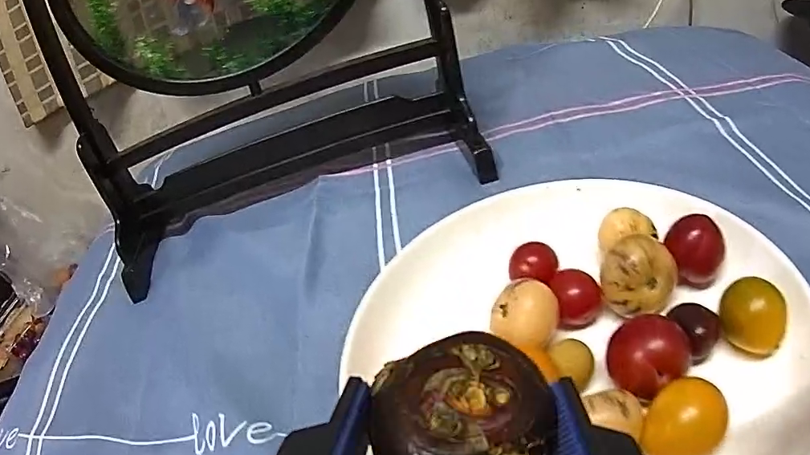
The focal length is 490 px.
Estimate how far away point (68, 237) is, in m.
0.94
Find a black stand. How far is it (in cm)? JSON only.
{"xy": [143, 211], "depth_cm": 42.1}
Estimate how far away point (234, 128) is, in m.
0.60
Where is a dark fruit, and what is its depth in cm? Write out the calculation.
Pixel: (464, 413)
Edge pixels: (370, 418), (555, 431)
Apparent size = √((555 - 370)² + (431 - 418)²) = 185 px
Physical size ≈ 4.2 cm
Depth = focal length × physical size / apparent size = 490 × 4.2 / 185 = 11.1 cm
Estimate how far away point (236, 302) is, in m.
0.34
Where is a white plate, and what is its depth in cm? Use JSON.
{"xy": [441, 286], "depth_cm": 30.0}
